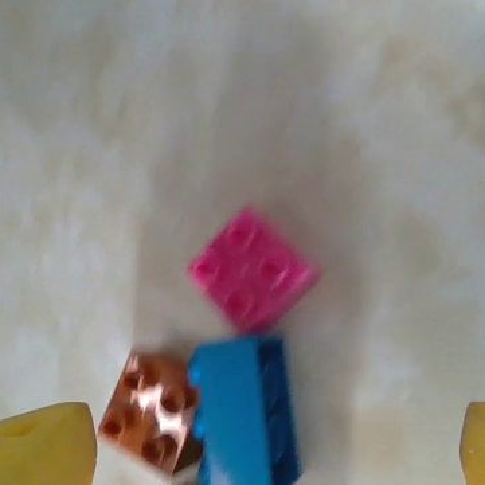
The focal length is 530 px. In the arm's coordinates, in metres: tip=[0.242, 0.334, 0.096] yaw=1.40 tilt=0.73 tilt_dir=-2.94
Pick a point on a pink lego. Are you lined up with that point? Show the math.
Pink lego: at (253, 274)
Going straight down, the gripper lands at: (360, 391)
Offset right in the picture ≈ -0.030 m
Offset up in the picture ≈ 0.037 m
Picture right, in the arm's axes = (cos(yaw), sin(yaw)) = (cos(1.40), sin(1.40)) = (0.170, 0.985)
Picture up, in the arm's axes = (-sin(yaw), cos(yaw)) = (-0.985, 0.170)
Move = offset right * picture right + offset up * picture up = -0.030 * (0.170, 0.985) + 0.037 * (-0.985, 0.170) = (-0.042, -0.023) m
Goal = tip + move = (0.242, 0.334) + (-0.042, -0.023) = (0.200, 0.311) m
Distance to move = sqrt((-0.042)^2 + (-0.023)^2) = 0.048 m
Lined up (within 0.02 m)? 0.048 >= 0.02, so no
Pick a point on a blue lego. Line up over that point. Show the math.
Blue lego: at (243, 419)
Going straight down, the gripper lands at: (360, 391)
Offset right in the picture ≈ -0.029 m
Offset up in the picture ≈ -0.006 m
Picture right, in the arm's axes = (cos(yaw), sin(yaw)) = (cos(1.40), sin(1.40)) = (0.170, 0.985)
Picture up, in the arm's axes = (-sin(yaw), cos(yaw)) = (-0.985, 0.170)
Move = offset right * picture right + offset up * picture up = -0.029 * (0.170, 0.985) + (-0.006) * (-0.985, 0.170) = (0.001, -0.030) m
Goal = tip + move = (0.242, 0.334) + (0.001, -0.030) = (0.243, 0.304) m
Distance to move = sqrt(0.001^2 + (-0.030)^2) = 0.030 m
Already lined up (within 0.02 m)? 0.030 >= 0.02, so no
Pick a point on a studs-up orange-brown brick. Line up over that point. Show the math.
Studs-up orange-brown brick: at (148, 418)
Going straight down, the gripper lands at: (360, 391)
Offset right in the picture ≈ -0.067 m
Offset up in the picture ≈ -0.007 m
Picture right, in the arm's axes = (cos(yaw), sin(yaw)) = (cos(1.40), sin(1.40)) = (0.170, 0.985)
Picture up, in the arm's axes = (-sin(yaw), cos(yaw)) = (-0.985, 0.170)
Move = offset right * picture right + offset up * picture up = -0.067 * (0.170, 0.985) + (-0.007) * (-0.985, 0.170) = (-0.004, -0.067) m
Goal = tip + move = (0.242, 0.334) + (-0.004, -0.067) = (0.238, 0.267) m
Distance to move = sqrt((-0.004)^2 + (-0.067)^2) = 0.067 m
Already lined up (within 0.02 m)? 0.067 >= 0.02, so no
